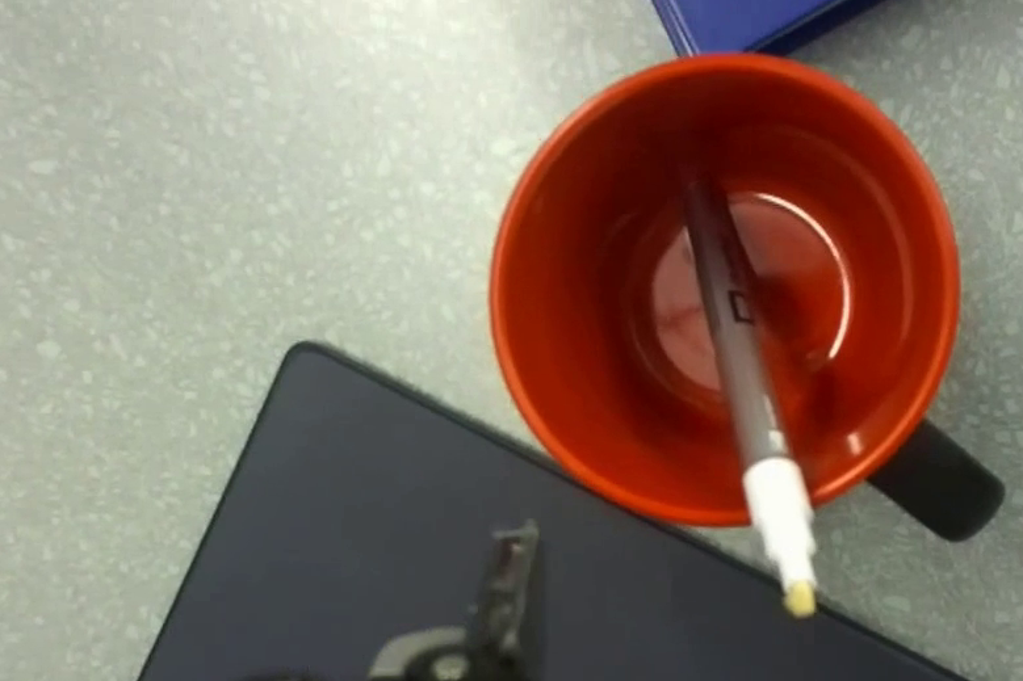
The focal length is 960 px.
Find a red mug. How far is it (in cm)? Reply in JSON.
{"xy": [746, 118], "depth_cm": 19.9}
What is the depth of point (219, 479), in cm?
30.3
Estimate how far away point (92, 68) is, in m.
0.29
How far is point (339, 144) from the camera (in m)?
0.28
